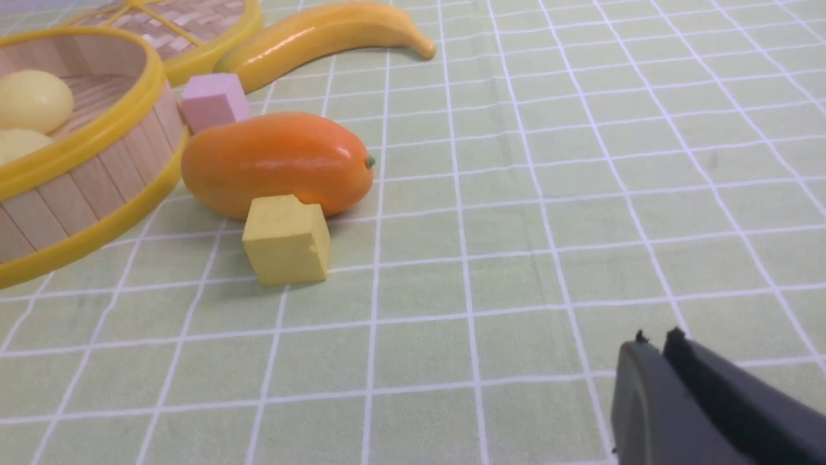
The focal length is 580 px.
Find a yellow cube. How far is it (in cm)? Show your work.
Position in the image: (285, 239)
Edge pixels: (281, 195), (290, 283)
Size in the image = sqrt((290 - 281)^2 + (283 - 195)^2) = 88 px
Actual size: about 4.5 cm
Distance from the camera = focal length * actual size / size in the image = 580 * 4.5 / 88 = 29.7 cm
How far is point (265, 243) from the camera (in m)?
0.285
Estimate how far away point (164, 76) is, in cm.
38.2
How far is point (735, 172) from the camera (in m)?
0.328
